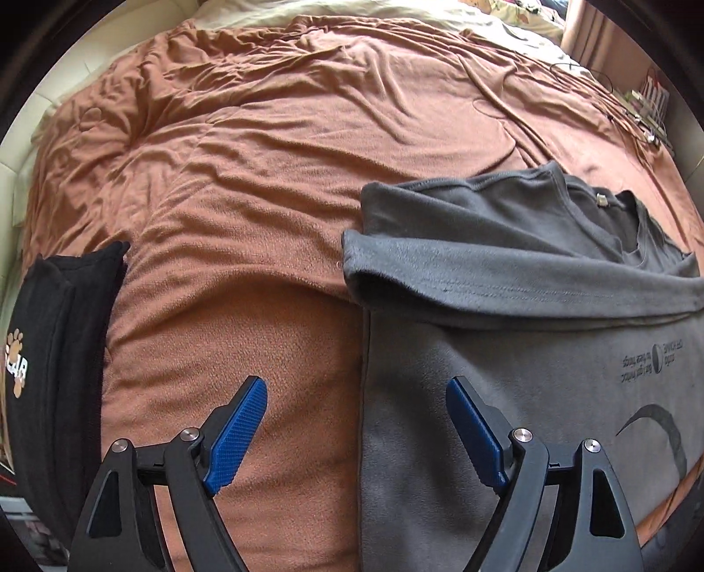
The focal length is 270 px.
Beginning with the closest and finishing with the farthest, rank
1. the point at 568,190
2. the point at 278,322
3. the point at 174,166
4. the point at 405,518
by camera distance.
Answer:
the point at 405,518 < the point at 278,322 < the point at 568,190 < the point at 174,166

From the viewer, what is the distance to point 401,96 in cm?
28.1

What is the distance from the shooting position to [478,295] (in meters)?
0.14

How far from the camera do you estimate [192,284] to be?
0.18m

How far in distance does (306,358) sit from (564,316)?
174mm

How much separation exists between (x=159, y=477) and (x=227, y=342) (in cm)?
11.9

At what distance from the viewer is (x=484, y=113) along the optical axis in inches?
10.82

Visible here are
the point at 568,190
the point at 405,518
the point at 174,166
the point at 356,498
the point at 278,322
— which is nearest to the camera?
the point at 405,518

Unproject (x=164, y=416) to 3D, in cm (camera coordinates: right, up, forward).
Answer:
(-13.8, -8.1, 15.0)

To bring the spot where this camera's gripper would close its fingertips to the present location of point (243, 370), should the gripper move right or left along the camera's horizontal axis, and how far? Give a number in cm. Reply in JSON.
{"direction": "left", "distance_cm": 7.0}

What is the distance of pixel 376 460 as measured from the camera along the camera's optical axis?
0.13 meters

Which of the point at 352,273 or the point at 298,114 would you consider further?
the point at 298,114

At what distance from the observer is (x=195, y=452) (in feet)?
0.21

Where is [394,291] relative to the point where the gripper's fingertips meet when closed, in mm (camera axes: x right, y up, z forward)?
(20, 42, 5)

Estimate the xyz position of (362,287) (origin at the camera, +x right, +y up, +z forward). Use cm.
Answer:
(0.4, 0.9, 12.9)

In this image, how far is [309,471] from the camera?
138 millimetres

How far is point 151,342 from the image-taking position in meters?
0.17

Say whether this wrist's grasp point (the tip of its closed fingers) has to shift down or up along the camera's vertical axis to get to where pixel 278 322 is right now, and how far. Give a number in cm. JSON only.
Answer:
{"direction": "up", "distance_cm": 2.4}

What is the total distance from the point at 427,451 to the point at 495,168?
10.50 inches

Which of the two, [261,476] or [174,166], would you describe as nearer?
[261,476]

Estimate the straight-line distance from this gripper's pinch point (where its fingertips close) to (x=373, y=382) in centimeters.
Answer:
2.0

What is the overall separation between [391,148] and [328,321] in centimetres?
18.9

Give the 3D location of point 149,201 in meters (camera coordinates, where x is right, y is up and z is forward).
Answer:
(-0.240, 0.122, 0.233)

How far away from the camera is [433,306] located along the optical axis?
5.48 inches

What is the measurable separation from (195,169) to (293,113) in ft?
0.47

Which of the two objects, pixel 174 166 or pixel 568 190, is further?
pixel 174 166

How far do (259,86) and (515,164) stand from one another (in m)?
0.38
